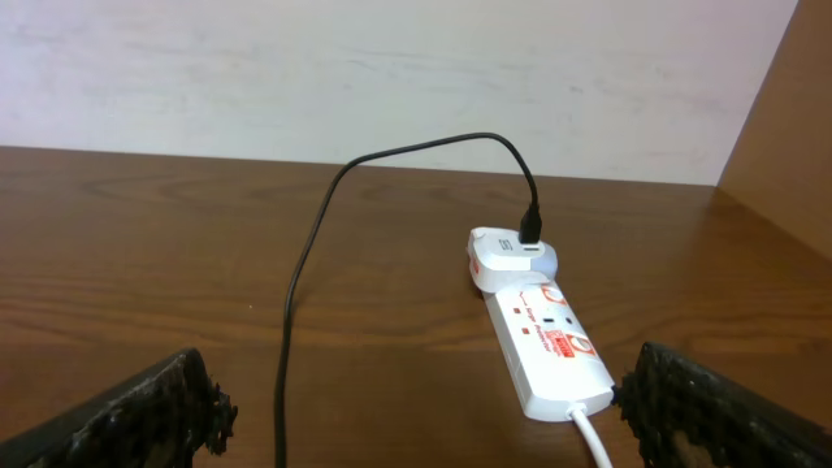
> Along the approach axis, how far is the strip seen at (423, 429) ahead of the jaws?
a: 5.9 cm b: 11.8 cm
b
> In the wrist camera image, what side-to-side and up-down translation aligns the tool tip with the strip seen at (423, 429)?
a: 0.6 cm to the right, 15.2 cm up b: 0.6 cm to the right, 15.2 cm down
b
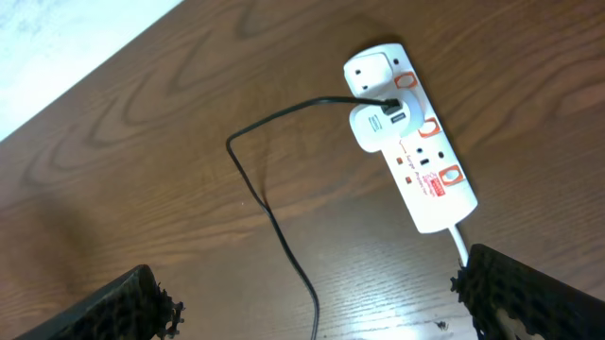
> Along the approach axis, how far is the socket seen at (415, 150) ahead of the jaws?
a: 23.1 cm b: 37.5 cm
a
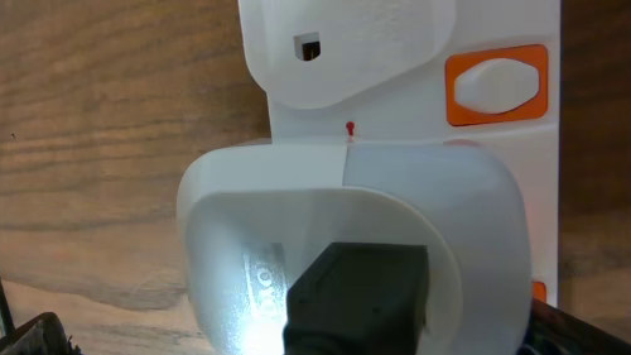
> Along the approach axis, how far is the orange switch seen at (497, 86) ahead of the jaws?
a: 3.5 cm b: 1.7 cm
b
